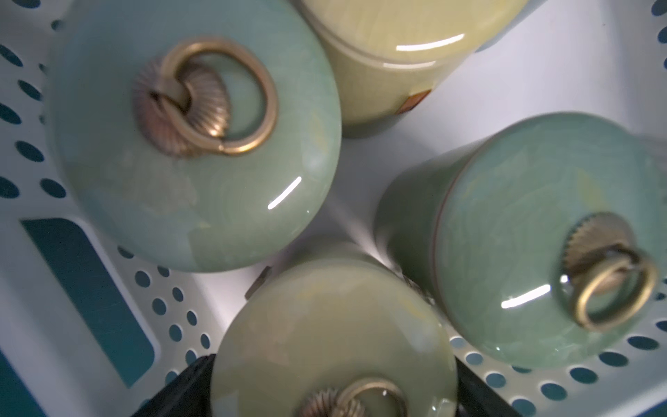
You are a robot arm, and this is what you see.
On which side, left or right, of the fingers is the white perforated basket at pixel [582, 57]?
(A) left
(B) right
(B) right
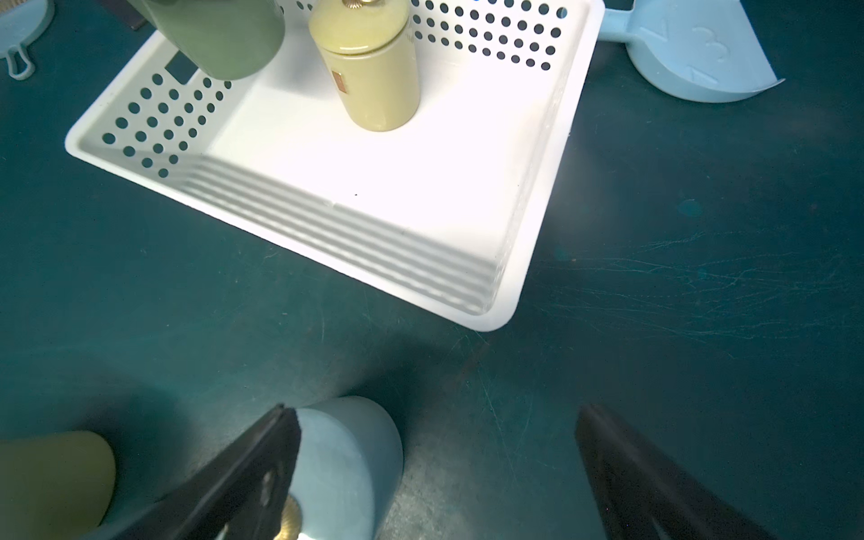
On which side, left or right, of the fingers is the shallow white perforated plastic basket at pixel [415, 207]?
(A) right
(B) left
(B) left
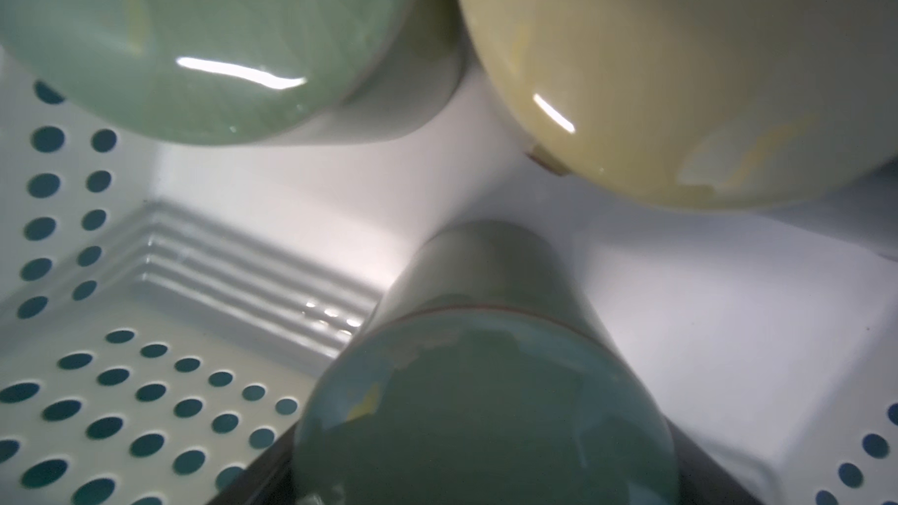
On which side, left or right, of the fingers is the white basket at pixel [776, 333]?
(A) left
(B) right
(B) right
